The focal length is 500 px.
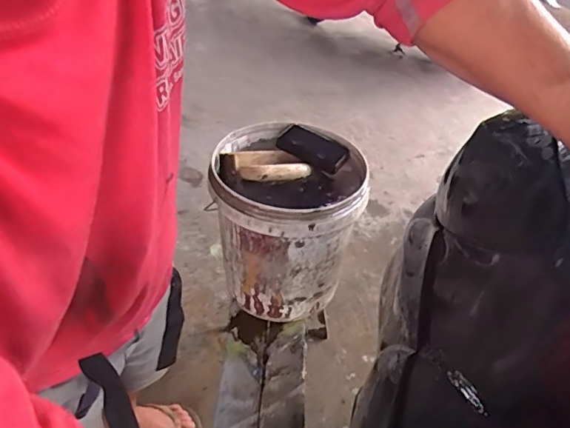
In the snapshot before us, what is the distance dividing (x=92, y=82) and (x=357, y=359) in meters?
1.478

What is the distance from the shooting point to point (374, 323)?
1680mm

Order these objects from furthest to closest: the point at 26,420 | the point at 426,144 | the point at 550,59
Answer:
1. the point at 426,144
2. the point at 550,59
3. the point at 26,420

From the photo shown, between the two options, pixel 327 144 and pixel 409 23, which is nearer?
pixel 409 23

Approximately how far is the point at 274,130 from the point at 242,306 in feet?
1.290

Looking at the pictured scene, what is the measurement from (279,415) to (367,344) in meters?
0.772

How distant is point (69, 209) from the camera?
25.7 centimetres

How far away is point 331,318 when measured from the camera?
1716 mm

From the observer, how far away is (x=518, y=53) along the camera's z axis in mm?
362

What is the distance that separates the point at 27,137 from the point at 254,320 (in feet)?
2.957

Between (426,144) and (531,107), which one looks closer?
(531,107)

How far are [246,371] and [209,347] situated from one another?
2.301 feet

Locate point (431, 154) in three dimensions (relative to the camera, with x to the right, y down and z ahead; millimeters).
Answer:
(788, -321, 2676)

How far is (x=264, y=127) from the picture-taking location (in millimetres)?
1101

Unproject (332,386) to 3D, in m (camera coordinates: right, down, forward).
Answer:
(0.147, 0.530, 1.527)

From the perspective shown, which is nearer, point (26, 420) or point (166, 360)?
point (26, 420)

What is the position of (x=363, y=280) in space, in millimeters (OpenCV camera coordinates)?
(291, 247, 1851)

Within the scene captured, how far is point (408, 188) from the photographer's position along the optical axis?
2.439 meters

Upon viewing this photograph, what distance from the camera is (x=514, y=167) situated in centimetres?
48.4

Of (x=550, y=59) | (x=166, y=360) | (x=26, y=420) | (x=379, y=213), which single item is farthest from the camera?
(x=379, y=213)

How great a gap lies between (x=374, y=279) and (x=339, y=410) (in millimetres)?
540

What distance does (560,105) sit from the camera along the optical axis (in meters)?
0.352

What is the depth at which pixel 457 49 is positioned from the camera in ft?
1.248
